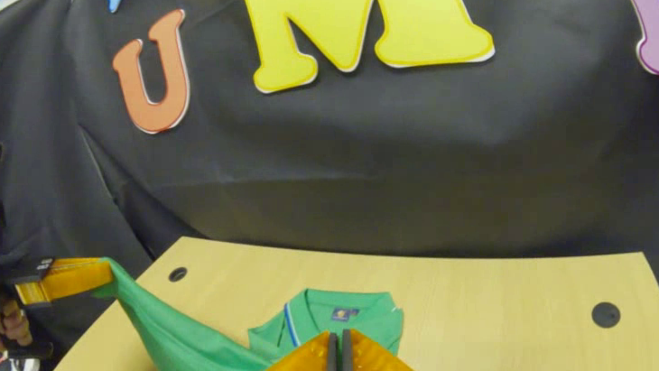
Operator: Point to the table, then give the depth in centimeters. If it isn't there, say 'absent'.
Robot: (525, 349), 25 cm
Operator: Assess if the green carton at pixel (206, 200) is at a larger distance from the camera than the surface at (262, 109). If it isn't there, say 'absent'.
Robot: absent
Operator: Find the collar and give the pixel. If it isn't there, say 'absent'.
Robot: (338, 309)
